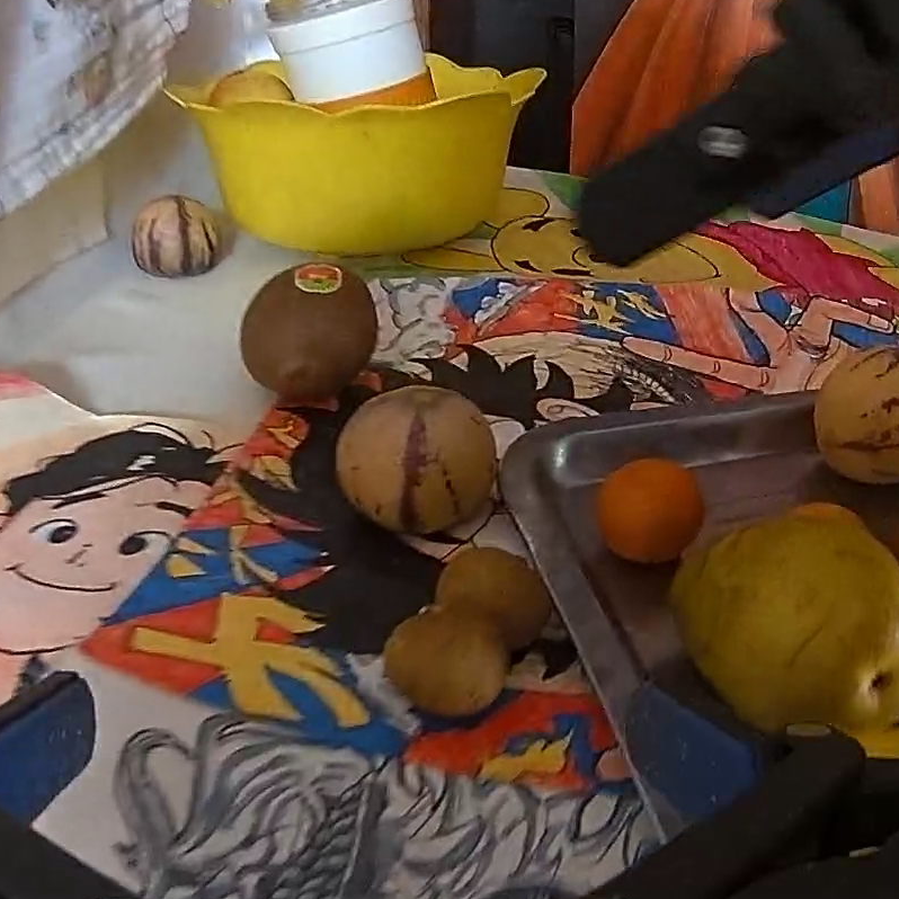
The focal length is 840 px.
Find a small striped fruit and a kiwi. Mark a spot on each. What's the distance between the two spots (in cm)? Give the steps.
Small striped fruit: pixel (882, 405), depth ≈ 24.3 cm
Kiwi: pixel (306, 323), depth ≈ 31.3 cm
Difference in the image plane ≈ 20.1 cm
Depth difference = 31.3 - 24.3 = 7.0 cm
Distance = sqrt(difference in the image plane^2 + depth difference^2) = sqrt(20.1^2 + 7.0^2) = 21.3 cm
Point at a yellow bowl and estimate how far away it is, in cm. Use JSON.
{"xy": [363, 181], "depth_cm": 41.5}
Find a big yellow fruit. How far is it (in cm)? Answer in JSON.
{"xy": [801, 619], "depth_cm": 16.2}
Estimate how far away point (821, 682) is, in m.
0.16
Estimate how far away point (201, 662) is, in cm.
20.9
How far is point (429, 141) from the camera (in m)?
0.40
